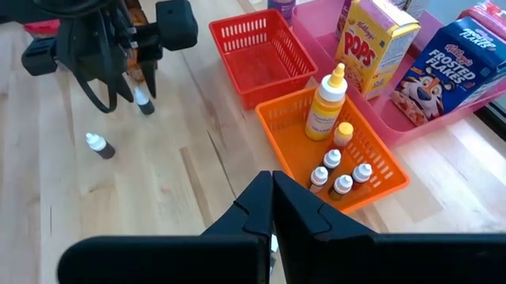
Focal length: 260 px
Q1. Give the 3D coordinates of the yellow bottle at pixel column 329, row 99 relative to the camera origin, in millimeters, with the axis convention x right, y up, z backward.
A1. [84, 45, -273]

